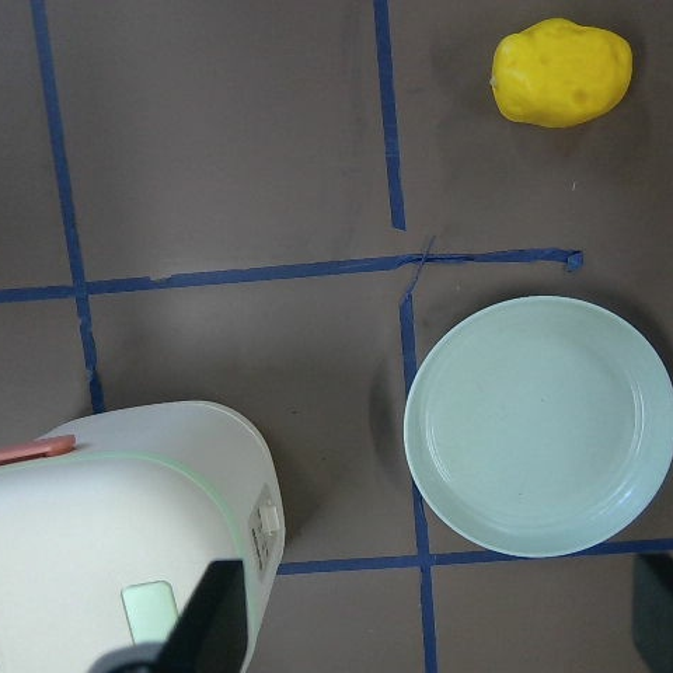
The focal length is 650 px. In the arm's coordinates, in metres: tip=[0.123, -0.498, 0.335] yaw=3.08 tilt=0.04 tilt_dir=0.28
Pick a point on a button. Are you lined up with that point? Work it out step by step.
Button: pixel (152, 613)
Where the gripper would land: (423, 369)
Error right in the image ≈ -0.142 m
Error up in the image ≈ -0.098 m
Image right, in the arm's axes = (cos(yaw), sin(yaw)) = (cos(3.08), sin(3.08)) = (-0.998, 0.062)
Image up, in the arm's axes = (-sin(yaw), cos(yaw)) = (-0.062, -0.998)
Move = error right × image right + error up × image up = -0.142 × (-0.998, 0.062) + (-0.098) × (-0.062, -0.998) = (0.148, 0.089) m
Goal = tip + move = (0.123, -0.498) + (0.148, 0.089) = (0.271, -0.409) m
Distance to move = √(0.148² + 0.089²) = 0.173 m
Lined up (within 0.02 m)? 0.173 ≥ 0.02, so no
